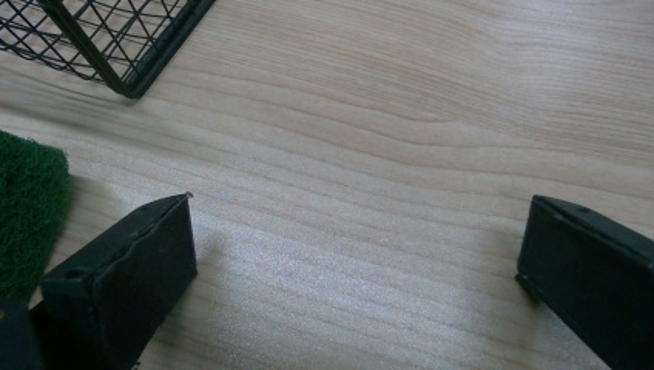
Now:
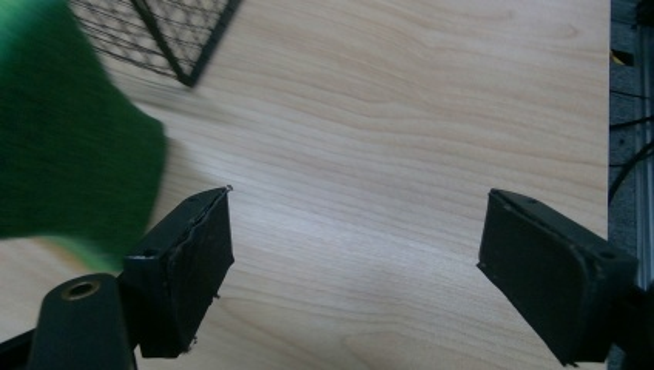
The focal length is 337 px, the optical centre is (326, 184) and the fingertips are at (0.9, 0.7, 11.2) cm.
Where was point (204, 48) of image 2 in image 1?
[159, 44]
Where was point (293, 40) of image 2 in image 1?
[296, 34]
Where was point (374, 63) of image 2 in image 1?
[420, 65]
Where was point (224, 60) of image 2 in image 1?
[188, 61]
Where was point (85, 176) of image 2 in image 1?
out of view
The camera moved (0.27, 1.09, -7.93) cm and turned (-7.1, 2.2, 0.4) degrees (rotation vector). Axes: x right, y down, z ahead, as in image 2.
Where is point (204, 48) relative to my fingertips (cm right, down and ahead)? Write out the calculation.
Match in image 1: (159, 44)
Lens distortion: small
Corrected for the turn = (159, 44) rotated by (7.1, -2.2, -0.4) degrees = (130, -10)
Parallax in x = 130 - 204 = -74 px
Pixels from centre = 130 - 326 = -196 px
Depth = (focal length · move right - pixels from centre · move ahead) / parallax = (337 · 0.27 - (-196) · (-7.93)) / (-74) = (90.99 - 1554.28) / (-74) = -1463.29 / (-74) = 19.8 cm
Right of the camera = (x - centre x) · depth / focal length = (204 - 326) · 19.8 / 337 = -7.2 cm
Down from the camera = (y - centre y) · depth / focal length = (48 - 184) · 19.8 / 337 = -8.0 cm
From the fingertips = (right, down, depth) - fingertips = (-7.2, -8.0, 19.8) - (0.9, 0.7, 11.2) = (-8.1, -8.7, 8.6) cm
Between the fingers? no
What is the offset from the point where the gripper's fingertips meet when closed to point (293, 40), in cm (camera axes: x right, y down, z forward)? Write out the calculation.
Match in image 1: (296, 34)
Lens distortion: small
Corrected for the turn = (296, 34) rotated by (7.1, -2.2, -0.4) degrees = (279, -20)
Parallax in y = -20 - 40 = -60 px
Pixels from centre = -20 - 184 = -204 px
Depth = (focal length · move down - pixels from centre · move ahead) / parallax = (337 · 1.09 - (-204) · (-7.93)) / (-60) = (367.33 - 1617.72) / (-60) = -1250.39 / (-60) = 20.8 cm
Right of the camera = (x - centre x) · depth / focal length = (293 - 326) · 20.8 / 337 = -2.0 cm
Down from the camera = (y - centre y) · depth / focal length = (40 - 184) · 20.8 / 337 = -8.9 cm
From the fingertips = (right, down, depth) - fingertips = (-2.0, -8.9, 20.8) - (0.9, 0.7, 11.2) = (-2.9, -9.6, 9.6) cm
Between the fingers? no
